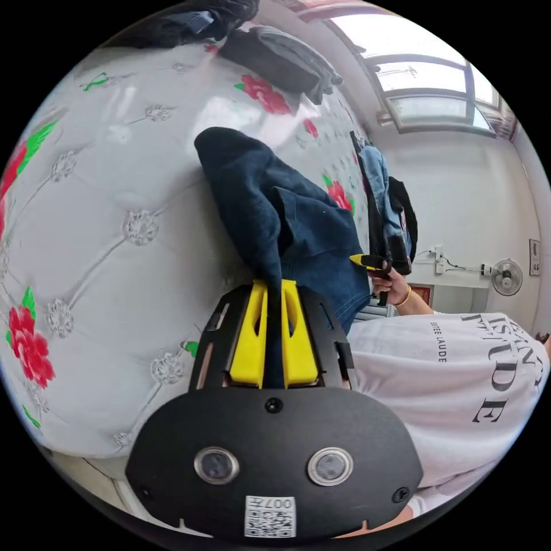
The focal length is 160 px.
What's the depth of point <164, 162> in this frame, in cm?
Roughly 10.2 cm from the viewpoint.

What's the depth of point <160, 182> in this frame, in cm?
Roughly 10.4 cm from the viewpoint.

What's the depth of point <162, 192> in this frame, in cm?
Roughly 10.7 cm from the viewpoint.

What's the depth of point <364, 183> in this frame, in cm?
Roughly 63.5 cm from the viewpoint.

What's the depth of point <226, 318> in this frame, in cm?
Roughly 8.6 cm from the viewpoint.

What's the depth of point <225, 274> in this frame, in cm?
Roughly 15.9 cm from the viewpoint.

